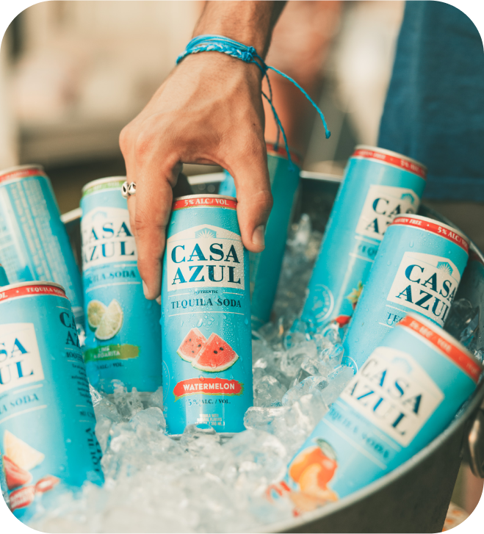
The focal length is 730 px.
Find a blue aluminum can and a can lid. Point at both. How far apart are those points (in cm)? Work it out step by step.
Blue aluminum can: pixel (206, 316), depth ≈ 46.0 cm
Can lid: pixel (434, 228), depth ≈ 47.0 cm
Offset in the image plane ≈ 15.8 cm
Depth offset = 47.0 − 46.0 = 1.0 cm
Total distance = √(offset in the image plane² + depth offset²) = √(15.8² + 1.0²) = 15.8 cm
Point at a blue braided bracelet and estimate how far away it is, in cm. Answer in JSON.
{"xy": [248, 59], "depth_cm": 50.8}
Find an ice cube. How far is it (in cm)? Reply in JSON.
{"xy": [297, 357], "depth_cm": 52.6}
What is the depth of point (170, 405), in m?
0.466
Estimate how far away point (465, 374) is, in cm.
39.7
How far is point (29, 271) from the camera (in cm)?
54.1
